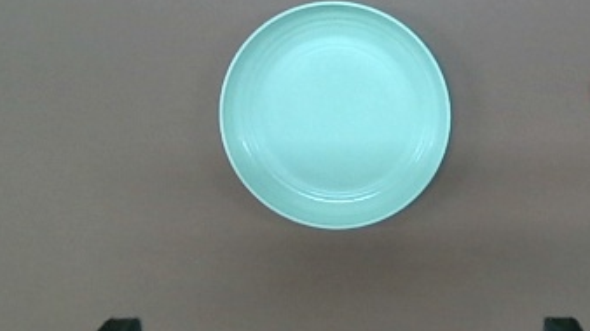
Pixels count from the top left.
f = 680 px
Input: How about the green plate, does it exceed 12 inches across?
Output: no
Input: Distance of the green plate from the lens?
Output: approx. 23.4 inches
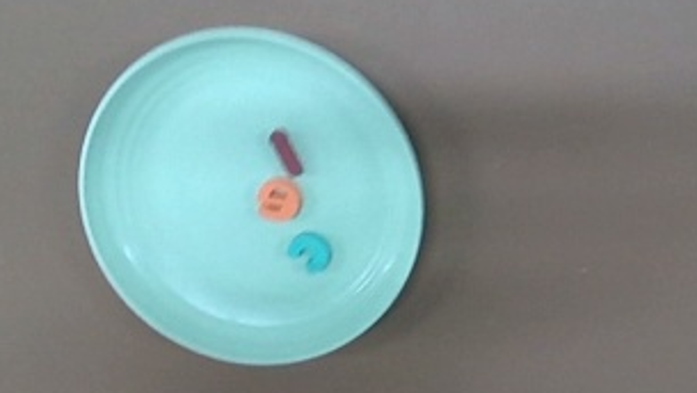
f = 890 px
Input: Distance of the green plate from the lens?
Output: approx. 20.2 inches
